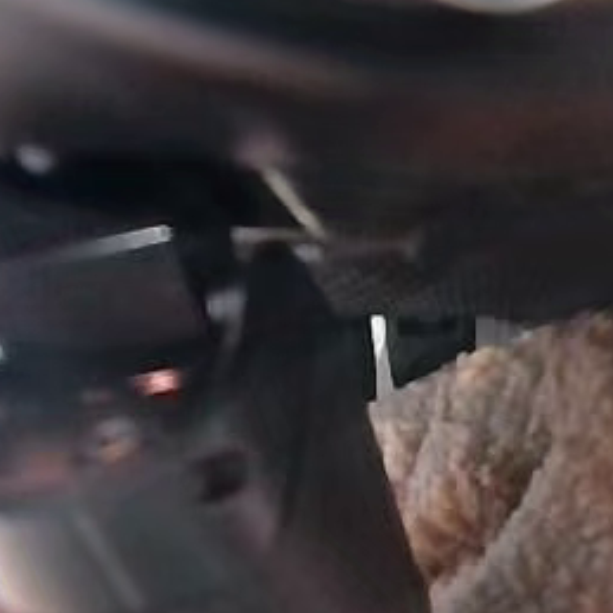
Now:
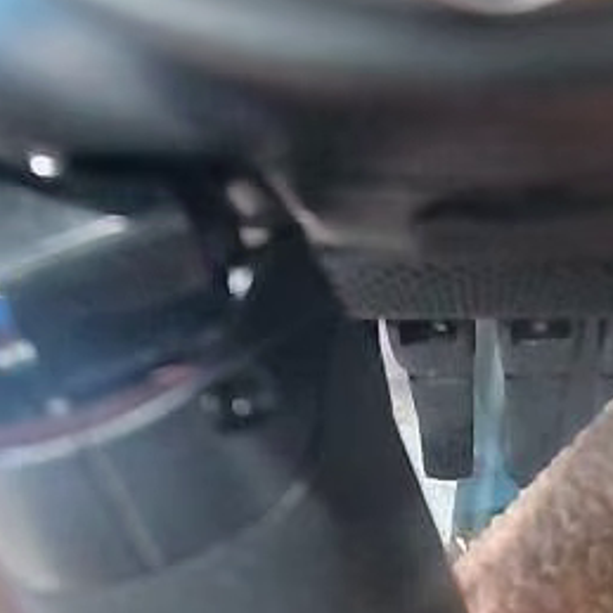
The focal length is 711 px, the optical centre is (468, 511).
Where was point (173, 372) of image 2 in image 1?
moved
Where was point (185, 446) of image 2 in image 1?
moved
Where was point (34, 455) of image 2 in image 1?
moved
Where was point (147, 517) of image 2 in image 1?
moved
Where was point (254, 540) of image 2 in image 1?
moved
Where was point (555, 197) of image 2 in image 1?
on the gripper
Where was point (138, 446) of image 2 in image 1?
moved
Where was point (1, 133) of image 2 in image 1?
on the gripper
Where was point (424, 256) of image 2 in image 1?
on the gripper
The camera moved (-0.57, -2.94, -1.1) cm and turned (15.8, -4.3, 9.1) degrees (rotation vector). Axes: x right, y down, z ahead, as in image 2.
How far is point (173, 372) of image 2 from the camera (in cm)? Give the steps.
Match in image 1: it moved, so can't triangulate
Estimated depth ~ 6.2 cm
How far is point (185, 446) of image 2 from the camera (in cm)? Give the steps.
Match in image 1: it moved, so can't triangulate
Estimated depth ~ 6.3 cm
